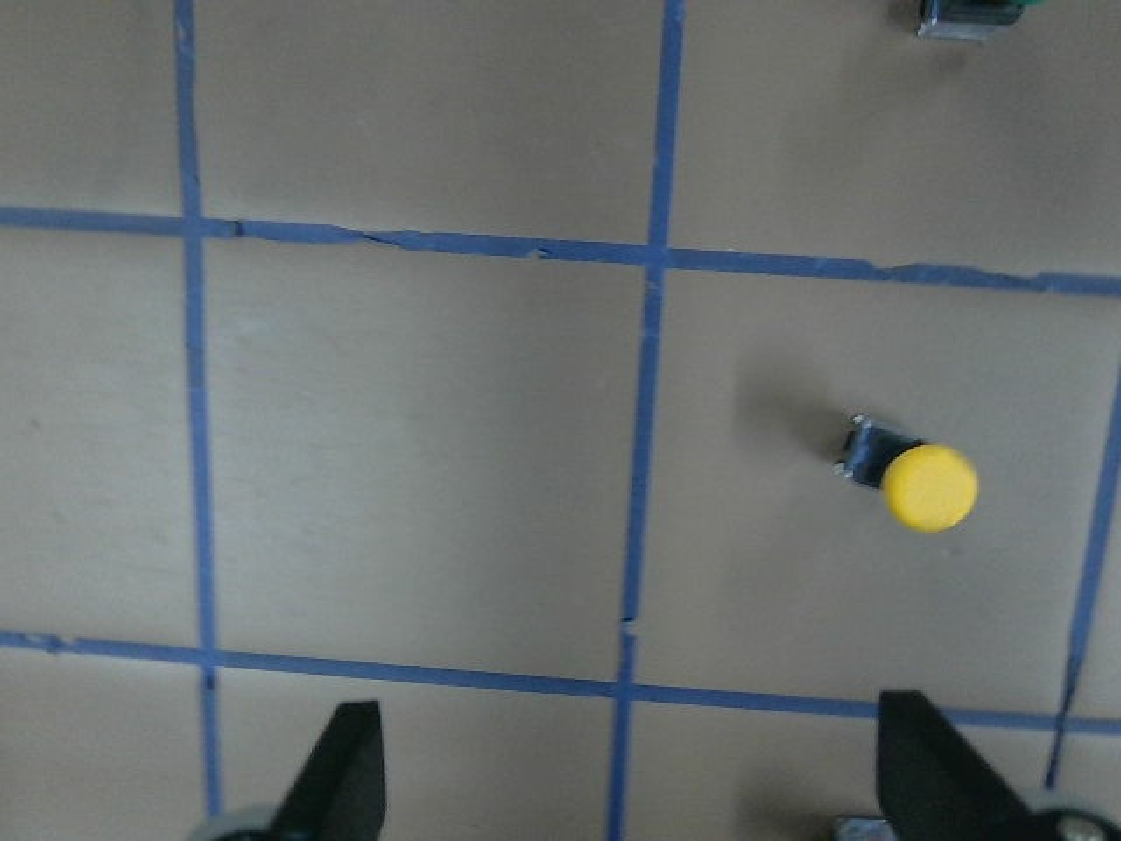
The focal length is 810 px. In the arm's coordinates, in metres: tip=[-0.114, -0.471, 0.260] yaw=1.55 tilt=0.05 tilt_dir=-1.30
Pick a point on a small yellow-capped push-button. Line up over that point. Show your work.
Small yellow-capped push-button: pixel (932, 482)
Where the gripper would land: (618, 468)
Offset right in the picture ≈ 0.137 m
Offset up in the picture ≈ 0.006 m
Picture right, in the arm's axes = (cos(yaw), sin(yaw)) = (cos(1.55), sin(1.55)) = (0.021, 1.000)
Picture up, in the arm's axes = (-sin(yaw), cos(yaw)) = (-1.000, 0.021)
Move = offset right × picture right + offset up × picture up = 0.137 × (0.021, 1.000) + 0.006 × (-1.000, 0.021) = (-0.003, 0.137) m
Goal = tip + move = (-0.114, -0.471) + (-0.003, 0.137) = (-0.117, -0.334) m
Distance to move = √((-0.003)² + 0.137²) = 0.137 m
Lined up before the move (within 0.02 m)? 0.137 ≥ 0.02, so no
